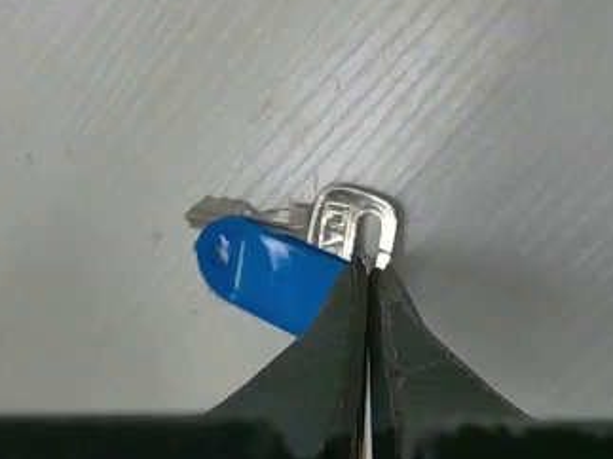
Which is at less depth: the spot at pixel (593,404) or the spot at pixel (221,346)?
the spot at pixel (593,404)
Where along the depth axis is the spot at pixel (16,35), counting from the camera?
19.8 cm
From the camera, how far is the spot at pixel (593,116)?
13.9 cm
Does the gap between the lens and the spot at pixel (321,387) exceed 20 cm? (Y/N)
N
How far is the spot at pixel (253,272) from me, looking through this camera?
17.3 cm
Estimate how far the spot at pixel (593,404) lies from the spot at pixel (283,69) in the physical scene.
9.8 cm
